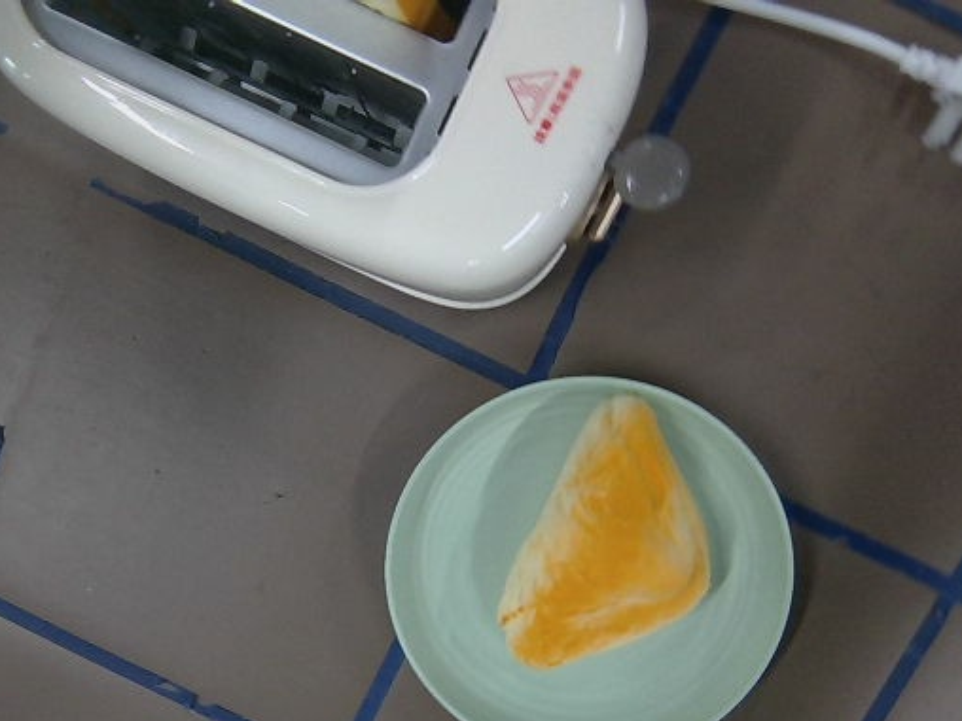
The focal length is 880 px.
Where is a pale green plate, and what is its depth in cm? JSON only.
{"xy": [639, 699], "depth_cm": 45.7}
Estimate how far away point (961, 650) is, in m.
0.445
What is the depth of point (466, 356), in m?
0.446
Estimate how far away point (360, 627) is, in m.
0.472
